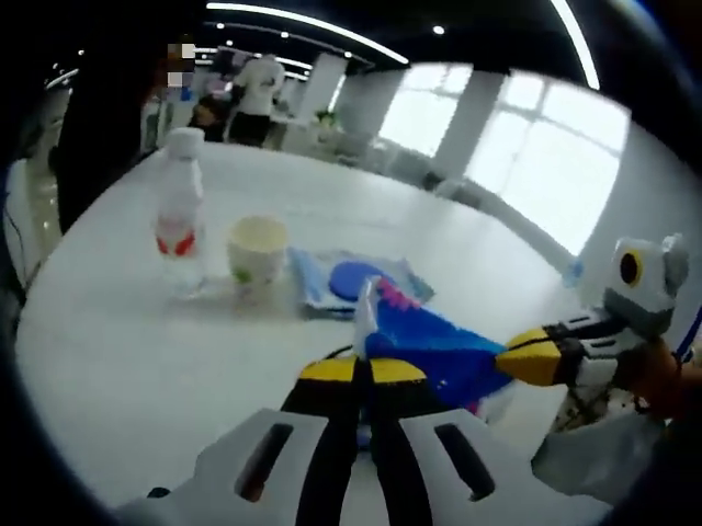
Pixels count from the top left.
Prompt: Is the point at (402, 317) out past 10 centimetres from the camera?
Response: Yes

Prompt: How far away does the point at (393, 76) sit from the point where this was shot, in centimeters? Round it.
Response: Somewhere near 392 centimetres.

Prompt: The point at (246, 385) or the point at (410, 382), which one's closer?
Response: The point at (410, 382), it seems.

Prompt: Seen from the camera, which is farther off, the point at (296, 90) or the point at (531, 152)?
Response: It's the point at (296, 90).

